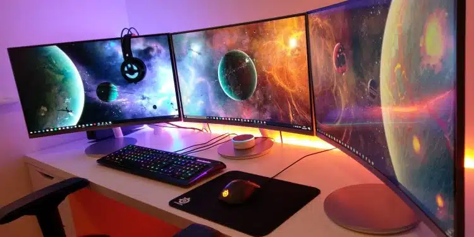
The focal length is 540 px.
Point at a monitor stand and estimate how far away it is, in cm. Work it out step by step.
Position in the image: (249, 151)
Edge pixels: (219, 154), (273, 142)
Size in the image = √((273 - 219)² + (154 - 142)²) = 55 px
Actual size ≈ 20.8 cm
Distance from the camera = focal length · actual size / size in the image = 540 · 20.8 / 55 = 204.2 cm
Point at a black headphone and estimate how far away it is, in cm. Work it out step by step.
Position in the image: (130, 62)
Edge pixels: (124, 28), (135, 83)
Size in the image = √((135 - 124)² + (83 - 28)²) = 56 px
Actual size ≈ 22.7 cm
Distance from the camera = focal length · actual size / size in the image = 540 · 22.7 / 56 = 218.9 cm
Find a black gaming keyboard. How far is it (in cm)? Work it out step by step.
Position in the image: (160, 165)
Edge pixels: (97, 160), (225, 167)
Size in the image = √((225 - 97)² + (167 - 160)²) = 128 px
Actual size ≈ 45.0 cm
Distance from the camera = focal length · actual size / size in the image = 540 · 45.0 / 128 = 189.8 cm
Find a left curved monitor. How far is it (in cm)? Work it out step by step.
Position in the image: (93, 85)
Edge pixels: (17, 88), (174, 82)
Size in the image = √((174 - 17)² + (88 - 82)²) = 157 px
Actual size ≈ 64.3 cm
Distance from the camera = focal length · actual size / size in the image = 540 · 64.3 / 157 = 221.2 cm
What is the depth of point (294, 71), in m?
1.839
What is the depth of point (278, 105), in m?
1.931
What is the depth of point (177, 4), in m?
2.455
